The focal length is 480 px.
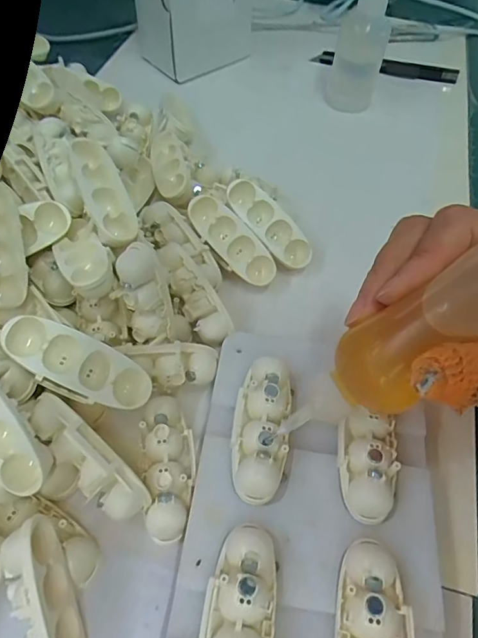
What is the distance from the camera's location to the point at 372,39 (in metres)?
0.344

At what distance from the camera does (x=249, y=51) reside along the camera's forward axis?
43.2 cm

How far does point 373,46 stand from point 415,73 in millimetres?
92

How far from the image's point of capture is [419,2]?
504mm

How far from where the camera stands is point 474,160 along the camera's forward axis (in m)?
0.357

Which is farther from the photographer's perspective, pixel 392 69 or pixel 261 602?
pixel 392 69

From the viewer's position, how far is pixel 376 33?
33.9 centimetres

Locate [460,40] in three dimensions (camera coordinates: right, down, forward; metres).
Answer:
(0.230, -0.288, 0.473)

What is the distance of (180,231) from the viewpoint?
27.3 centimetres

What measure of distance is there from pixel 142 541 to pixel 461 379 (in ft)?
0.479

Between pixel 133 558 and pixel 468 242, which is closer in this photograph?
pixel 468 242

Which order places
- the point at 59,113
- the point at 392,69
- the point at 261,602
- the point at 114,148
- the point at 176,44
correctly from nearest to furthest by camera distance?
the point at 261,602 → the point at 114,148 → the point at 59,113 → the point at 176,44 → the point at 392,69

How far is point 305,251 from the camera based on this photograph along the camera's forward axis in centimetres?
28.6

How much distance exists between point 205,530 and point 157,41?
0.384 m

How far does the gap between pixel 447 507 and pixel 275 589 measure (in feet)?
0.292

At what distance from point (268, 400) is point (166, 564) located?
0.079 metres

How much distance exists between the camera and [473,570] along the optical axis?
0.206 meters

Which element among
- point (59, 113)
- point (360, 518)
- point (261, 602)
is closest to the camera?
point (261, 602)

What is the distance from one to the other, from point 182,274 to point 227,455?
0.098 metres

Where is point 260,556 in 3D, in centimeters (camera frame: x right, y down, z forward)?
(0.8, 8.5, 17.7)

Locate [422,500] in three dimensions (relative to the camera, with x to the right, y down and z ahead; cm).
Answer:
(7.8, 7.6, 20.4)

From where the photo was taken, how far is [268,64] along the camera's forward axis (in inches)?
17.08

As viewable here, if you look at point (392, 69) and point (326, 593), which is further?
point (392, 69)
